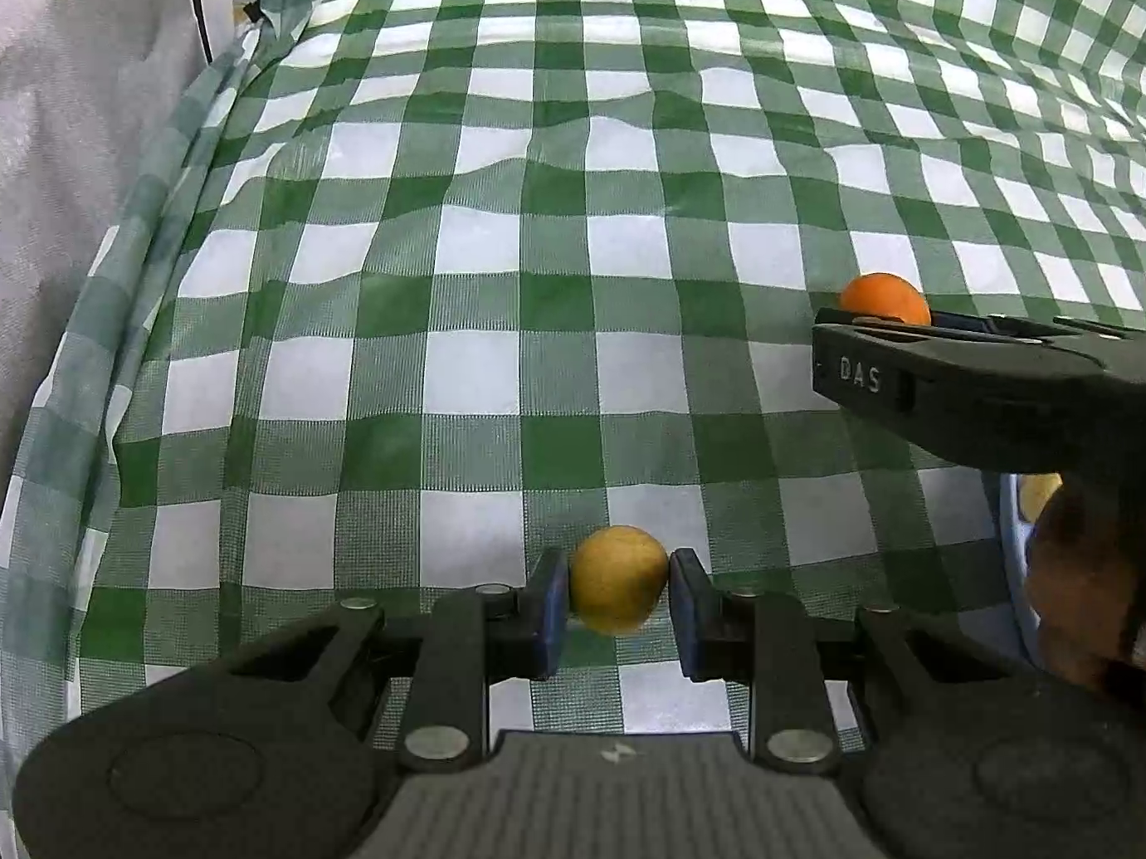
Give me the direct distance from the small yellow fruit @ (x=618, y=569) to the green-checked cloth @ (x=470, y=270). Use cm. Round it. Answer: 14
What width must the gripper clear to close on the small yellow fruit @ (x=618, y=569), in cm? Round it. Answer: 2
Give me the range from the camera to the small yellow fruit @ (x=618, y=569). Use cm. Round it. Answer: 14
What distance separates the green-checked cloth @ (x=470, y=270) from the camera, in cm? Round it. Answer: 23
